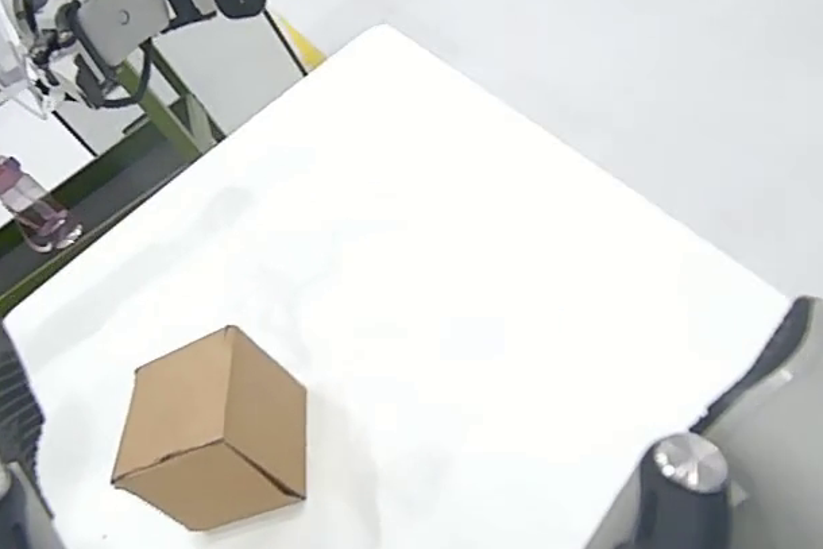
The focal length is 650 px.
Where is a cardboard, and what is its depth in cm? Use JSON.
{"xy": [216, 430], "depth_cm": 34.5}
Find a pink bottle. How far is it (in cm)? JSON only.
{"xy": [47, 228], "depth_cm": 118.9}
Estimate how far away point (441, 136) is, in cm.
54.5
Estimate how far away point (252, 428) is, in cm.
36.9
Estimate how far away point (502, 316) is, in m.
0.395
